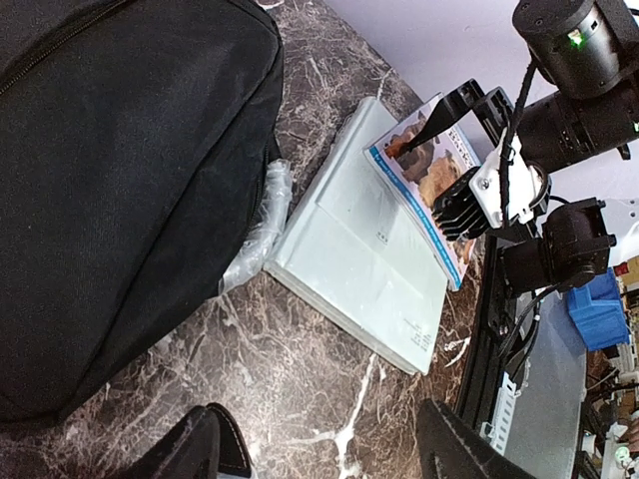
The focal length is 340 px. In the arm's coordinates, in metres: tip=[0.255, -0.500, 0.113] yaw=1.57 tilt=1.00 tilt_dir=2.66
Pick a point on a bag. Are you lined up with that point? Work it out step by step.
Bag: at (141, 104)
Going straight down, the gripper lands at: (214, 403)
Gap right in the picture: about -0.069 m
Gap up in the picture: about 0.130 m
Picture right, in the arm's axes = (cos(yaw), sin(yaw)) = (cos(1.57), sin(1.57)) = (0.001, 1.000)
Picture up, in the arm's axes = (-sin(yaw), cos(yaw)) = (-1.000, 0.001)
Move = gap right * picture right + gap up * picture up = -0.069 * (0.001, 1.000) + 0.130 * (-1.000, 0.001) = (-0.130, -0.069) m
Target = tip + move = (0.255, -0.500) + (-0.130, -0.069) = (0.125, -0.569) m
Distance to move = sqrt((-0.130)^2 + (-0.069)^2) = 0.147 m
Lined up (within 0.02 m)? 0.147 >= 0.02, so no
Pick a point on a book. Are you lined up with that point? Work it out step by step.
Book: at (417, 175)
Going straight down, the gripper lands at: (214, 403)
Gap right in the picture: about 0.156 m
Gap up in the picture: about 0.184 m
Picture right, in the arm's axes = (cos(yaw), sin(yaw)) = (cos(1.57), sin(1.57)) = (0.001, 1.000)
Picture up, in the arm's axes = (-sin(yaw), cos(yaw)) = (-1.000, 0.001)
Move = gap right * picture right + gap up * picture up = 0.156 * (0.001, 1.000) + 0.184 * (-1.000, 0.001) = (-0.184, 0.156) m
Target = tip + move = (0.255, -0.500) + (-0.184, 0.156) = (0.071, -0.344) m
Distance to move = sqrt((-0.184)^2 + 0.156^2) = 0.241 m
Lined up (within 0.02 m)? 0.241 >= 0.02, so no
